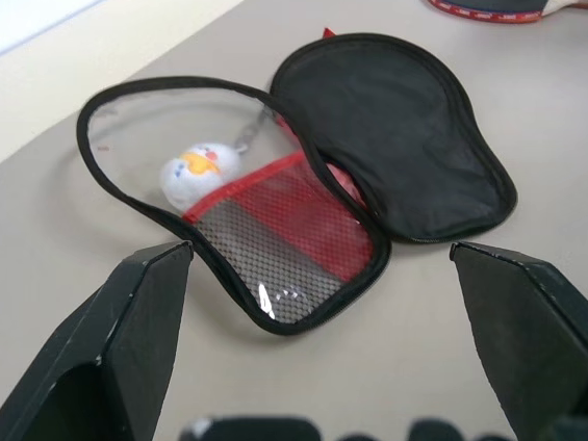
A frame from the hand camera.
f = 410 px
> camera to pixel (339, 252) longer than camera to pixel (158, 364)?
Yes
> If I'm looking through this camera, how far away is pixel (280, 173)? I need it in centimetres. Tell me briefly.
Pixel (280, 173) sits about 31.3 centimeters away.
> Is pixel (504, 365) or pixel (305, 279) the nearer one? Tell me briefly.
pixel (504, 365)
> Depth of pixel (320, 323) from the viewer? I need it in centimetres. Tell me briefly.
24.7 centimeters, roughly.
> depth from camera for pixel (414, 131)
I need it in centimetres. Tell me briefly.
Maybe 34.1 centimeters.
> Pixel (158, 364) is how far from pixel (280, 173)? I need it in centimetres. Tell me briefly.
Around 24.6 centimeters, point to point.
